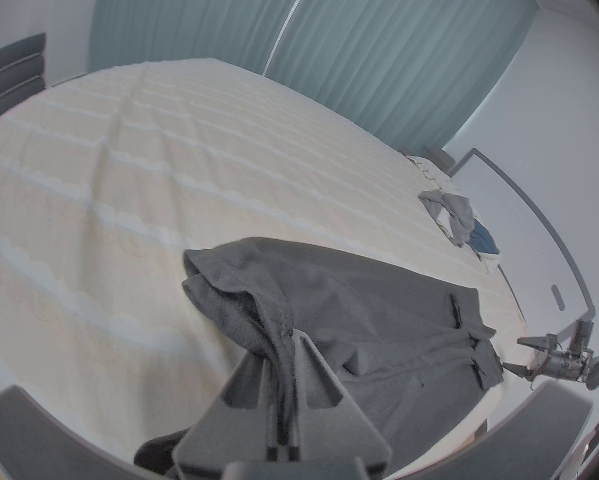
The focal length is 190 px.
Estimate depth: the spot at (364, 179). (Unit: meters) Just the number. 0.439
Estimate depth: the spot at (272, 103). (Unit: meters) Just the number. 0.519
Estimate depth: the spot at (216, 65). (Unit: meters) Just the number. 0.666
Estimate depth: the spot at (291, 77). (Unit: meters) Just the number. 1.115
Estimate depth: the spot at (271, 236). (Unit: meters) Just the number. 0.192
